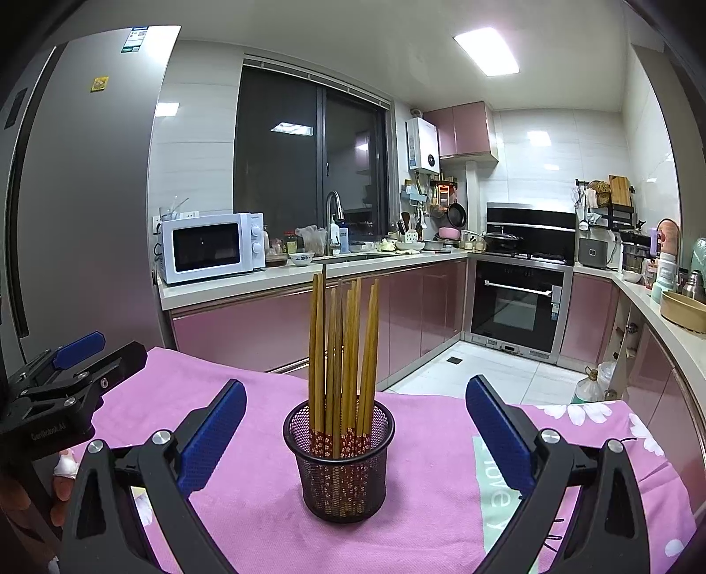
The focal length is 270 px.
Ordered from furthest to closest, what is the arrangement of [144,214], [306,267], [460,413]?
1. [306,267]
2. [144,214]
3. [460,413]

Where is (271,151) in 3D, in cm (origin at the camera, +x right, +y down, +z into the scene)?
(-52.7, -96.9, 142.2)

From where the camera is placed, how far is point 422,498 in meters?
0.203

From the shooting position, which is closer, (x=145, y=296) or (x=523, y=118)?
(x=145, y=296)

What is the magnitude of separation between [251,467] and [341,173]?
2.048 meters

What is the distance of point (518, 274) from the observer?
181.6cm

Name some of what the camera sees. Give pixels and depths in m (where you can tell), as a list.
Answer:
- black mesh cup (339, 468)
- oven (516, 305): 1.887 m
- pink cloth (265, 521): 0.175 m

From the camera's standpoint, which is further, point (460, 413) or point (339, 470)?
point (460, 413)

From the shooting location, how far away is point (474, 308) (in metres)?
2.184

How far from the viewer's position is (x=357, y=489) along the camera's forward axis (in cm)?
17.7

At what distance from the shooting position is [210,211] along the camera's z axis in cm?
118.5

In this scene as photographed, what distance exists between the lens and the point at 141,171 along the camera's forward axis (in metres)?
0.486

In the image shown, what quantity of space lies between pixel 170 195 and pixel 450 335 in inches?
86.09

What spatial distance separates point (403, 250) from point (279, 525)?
193.9cm

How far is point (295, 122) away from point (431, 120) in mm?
1532

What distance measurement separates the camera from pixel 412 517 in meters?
0.182

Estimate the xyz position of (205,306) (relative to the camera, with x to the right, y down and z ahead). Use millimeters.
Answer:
(-490, -2, 785)

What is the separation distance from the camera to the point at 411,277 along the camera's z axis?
1578 millimetres
